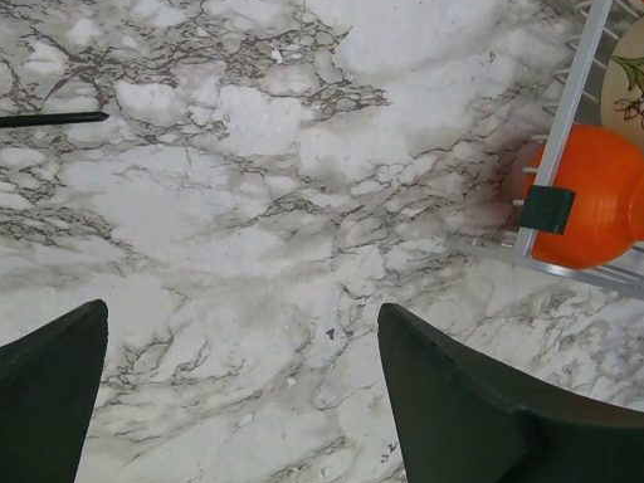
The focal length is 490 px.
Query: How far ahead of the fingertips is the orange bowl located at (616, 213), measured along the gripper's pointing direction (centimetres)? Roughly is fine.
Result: 15 cm
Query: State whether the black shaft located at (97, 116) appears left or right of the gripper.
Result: Left
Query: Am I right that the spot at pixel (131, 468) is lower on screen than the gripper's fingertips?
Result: Yes
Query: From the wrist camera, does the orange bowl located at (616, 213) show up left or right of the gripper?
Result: Right
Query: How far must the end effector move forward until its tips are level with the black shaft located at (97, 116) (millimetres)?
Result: 140 mm
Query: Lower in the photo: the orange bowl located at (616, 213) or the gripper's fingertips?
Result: The gripper's fingertips
